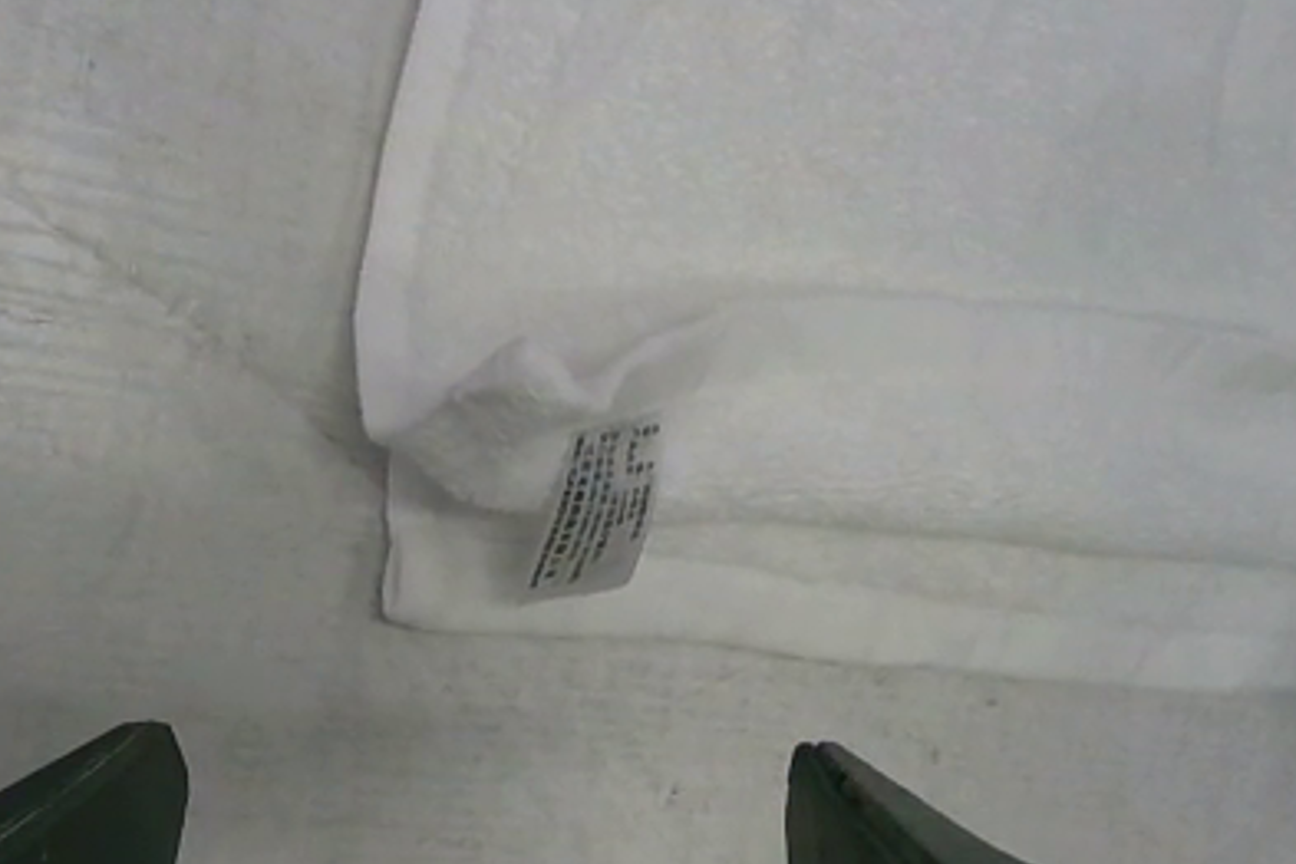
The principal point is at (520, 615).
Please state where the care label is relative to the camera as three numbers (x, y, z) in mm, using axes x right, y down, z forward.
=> (11, -11, 218)
